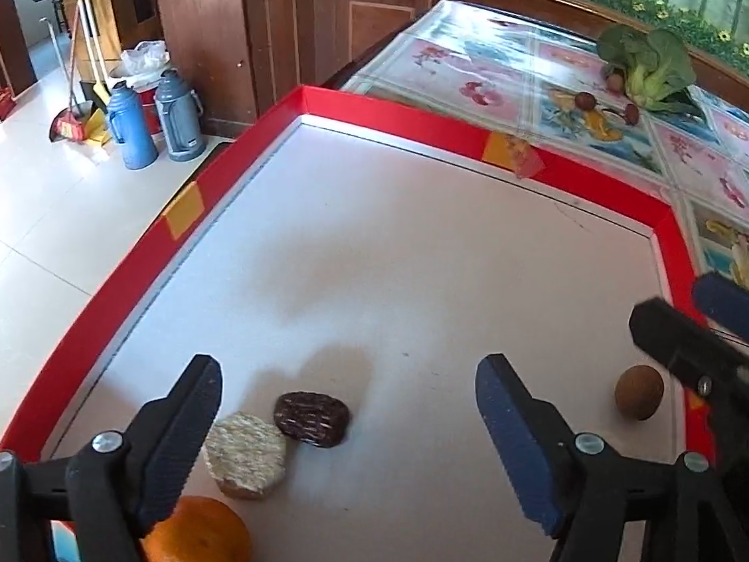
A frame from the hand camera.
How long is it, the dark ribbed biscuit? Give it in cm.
2.6
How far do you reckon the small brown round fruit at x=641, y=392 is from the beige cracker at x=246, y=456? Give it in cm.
15.4
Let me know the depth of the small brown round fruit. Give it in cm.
13.0
